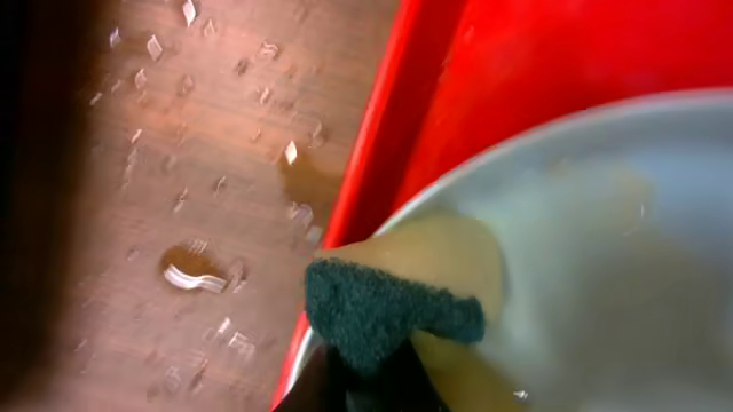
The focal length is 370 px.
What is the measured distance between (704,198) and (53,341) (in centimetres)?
20.1

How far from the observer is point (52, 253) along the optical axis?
0.408 feet

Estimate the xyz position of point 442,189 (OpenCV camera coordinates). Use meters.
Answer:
(0.019, -0.004, 0.092)

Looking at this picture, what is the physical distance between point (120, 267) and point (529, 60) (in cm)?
13.9

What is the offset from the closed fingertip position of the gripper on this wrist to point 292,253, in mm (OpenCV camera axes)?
(-22, -19, 19)

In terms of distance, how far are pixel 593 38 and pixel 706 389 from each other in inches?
3.80

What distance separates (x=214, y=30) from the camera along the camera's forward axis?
4.21 inches

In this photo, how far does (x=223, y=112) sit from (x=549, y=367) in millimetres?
117

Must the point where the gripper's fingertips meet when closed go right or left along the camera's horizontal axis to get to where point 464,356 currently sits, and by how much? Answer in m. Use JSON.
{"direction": "right", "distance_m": 0.027}

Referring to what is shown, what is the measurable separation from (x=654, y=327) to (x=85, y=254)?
0.17 metres

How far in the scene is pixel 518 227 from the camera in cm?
9.5

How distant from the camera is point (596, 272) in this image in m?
0.10

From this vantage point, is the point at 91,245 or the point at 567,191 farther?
the point at 91,245

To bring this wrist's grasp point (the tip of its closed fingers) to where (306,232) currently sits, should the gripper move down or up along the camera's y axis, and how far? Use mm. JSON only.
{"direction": "up", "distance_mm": 26}

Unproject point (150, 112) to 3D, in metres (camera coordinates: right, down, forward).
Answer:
(-0.066, -0.029, 0.113)

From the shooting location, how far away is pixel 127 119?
4.50 inches

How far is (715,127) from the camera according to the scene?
0.08 meters

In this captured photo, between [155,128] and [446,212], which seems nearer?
[446,212]

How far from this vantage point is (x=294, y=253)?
11.4 centimetres

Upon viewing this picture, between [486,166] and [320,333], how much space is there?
0.06 m

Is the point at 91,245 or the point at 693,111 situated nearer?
the point at 693,111

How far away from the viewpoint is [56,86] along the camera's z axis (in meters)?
0.12

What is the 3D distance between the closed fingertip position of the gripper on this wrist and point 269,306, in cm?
3.7

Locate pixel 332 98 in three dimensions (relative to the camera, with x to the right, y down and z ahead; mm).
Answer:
(-10, -31, 106)

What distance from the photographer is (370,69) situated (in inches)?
4.06
